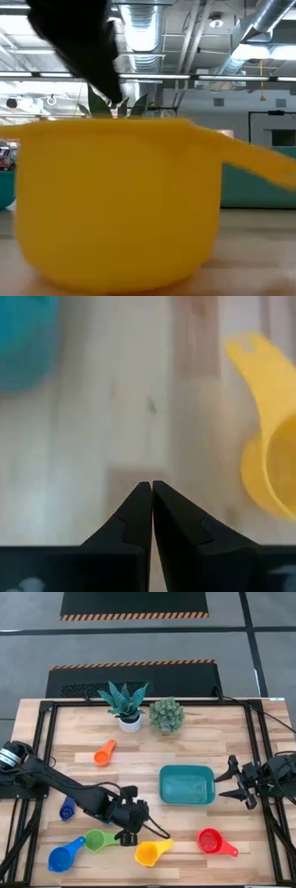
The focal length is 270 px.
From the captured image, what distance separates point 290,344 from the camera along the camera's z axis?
22.8 cm

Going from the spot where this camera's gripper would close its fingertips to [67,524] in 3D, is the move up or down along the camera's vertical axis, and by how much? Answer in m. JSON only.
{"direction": "down", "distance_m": 0.038}

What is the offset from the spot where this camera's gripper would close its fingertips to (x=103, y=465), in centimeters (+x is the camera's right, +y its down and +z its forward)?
(-3.5, -0.4, 8.8)

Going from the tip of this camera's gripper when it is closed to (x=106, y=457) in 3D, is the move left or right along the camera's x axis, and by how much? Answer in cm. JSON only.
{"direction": "left", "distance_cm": 3.3}

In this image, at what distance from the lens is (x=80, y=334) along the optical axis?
0.699ft

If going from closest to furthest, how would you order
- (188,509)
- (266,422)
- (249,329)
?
(188,509), (266,422), (249,329)

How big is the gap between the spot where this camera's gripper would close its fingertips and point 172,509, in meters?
0.032

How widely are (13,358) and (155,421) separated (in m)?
0.107

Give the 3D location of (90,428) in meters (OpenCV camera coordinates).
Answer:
(-0.044, -0.012, 0.201)

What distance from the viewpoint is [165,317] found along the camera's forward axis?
0.222 meters

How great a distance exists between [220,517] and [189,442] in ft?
0.195

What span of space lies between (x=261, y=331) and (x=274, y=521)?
15.3 centimetres

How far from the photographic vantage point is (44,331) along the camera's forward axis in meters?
0.175

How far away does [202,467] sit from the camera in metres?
0.204

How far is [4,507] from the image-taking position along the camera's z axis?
186 mm

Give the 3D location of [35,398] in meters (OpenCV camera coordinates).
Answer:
(-0.088, -0.036, 0.201)

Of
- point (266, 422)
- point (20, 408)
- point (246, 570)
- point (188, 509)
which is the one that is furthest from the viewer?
point (20, 408)

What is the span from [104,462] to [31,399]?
2.97 inches

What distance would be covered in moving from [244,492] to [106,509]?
10.3 centimetres

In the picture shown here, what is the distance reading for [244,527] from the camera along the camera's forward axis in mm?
199

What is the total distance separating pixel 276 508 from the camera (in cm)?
17.1

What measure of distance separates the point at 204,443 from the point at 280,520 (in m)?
0.078

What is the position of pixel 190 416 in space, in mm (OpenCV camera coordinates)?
(32, -21, 210)

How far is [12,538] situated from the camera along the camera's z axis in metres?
0.183

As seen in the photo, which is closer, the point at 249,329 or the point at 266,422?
the point at 266,422

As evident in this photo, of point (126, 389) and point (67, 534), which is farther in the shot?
point (126, 389)

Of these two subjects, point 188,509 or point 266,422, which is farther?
point 266,422
